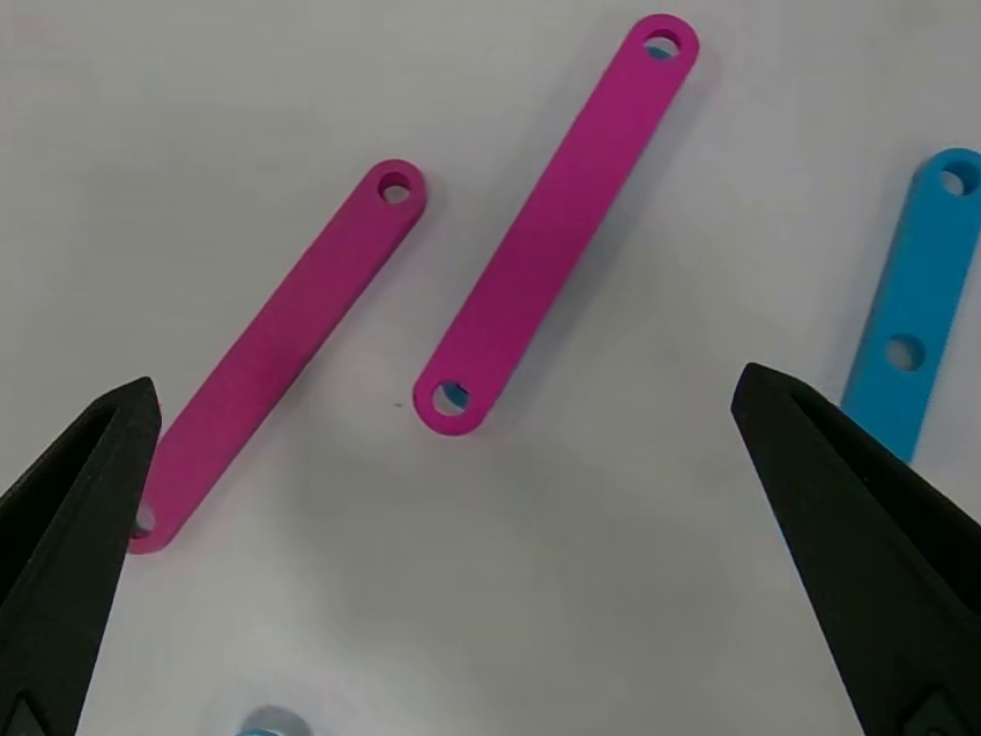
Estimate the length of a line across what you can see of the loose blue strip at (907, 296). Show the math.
Actual size ≈ 2.0 cm
Endpoints: (877, 287), (956, 311)
Size in pixels = √((956 − 877)² + (311 − 287)²) = 83 px
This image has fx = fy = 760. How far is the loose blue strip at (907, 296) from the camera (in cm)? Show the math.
Distance from the camera = focal length × actual size ÷ size in pixels = 760 × 2.0 ÷ 83 = 18.3 cm
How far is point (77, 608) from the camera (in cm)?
9.4
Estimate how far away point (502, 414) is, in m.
0.201
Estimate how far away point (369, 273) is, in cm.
20.2
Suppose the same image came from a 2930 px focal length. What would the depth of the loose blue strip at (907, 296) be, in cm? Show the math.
Distance from the camera = focal length × actual size ÷ size in pixels = 2930 × 2.0 ÷ 83 = 70.6 cm
